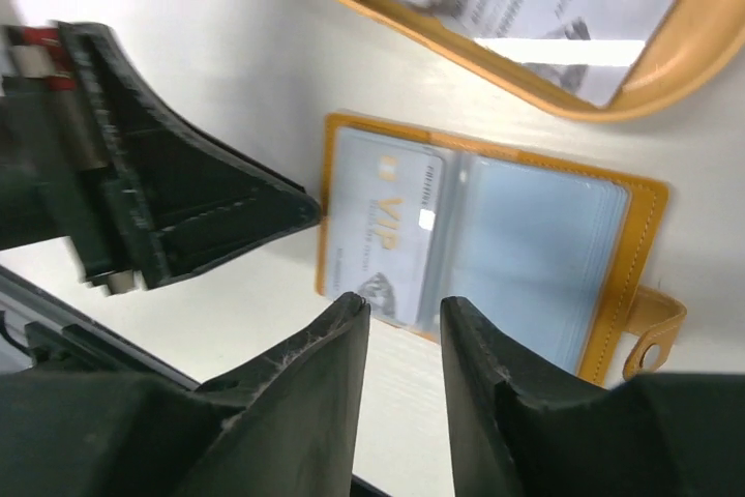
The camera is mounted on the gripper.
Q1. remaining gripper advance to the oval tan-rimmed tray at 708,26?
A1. ~6.3 cm.

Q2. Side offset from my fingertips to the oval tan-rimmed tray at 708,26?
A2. 9.8 cm right.

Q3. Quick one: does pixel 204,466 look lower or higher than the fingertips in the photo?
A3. Lower.

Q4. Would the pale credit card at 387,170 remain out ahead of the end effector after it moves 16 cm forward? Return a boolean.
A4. False

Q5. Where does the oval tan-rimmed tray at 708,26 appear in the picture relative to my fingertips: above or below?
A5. Above.

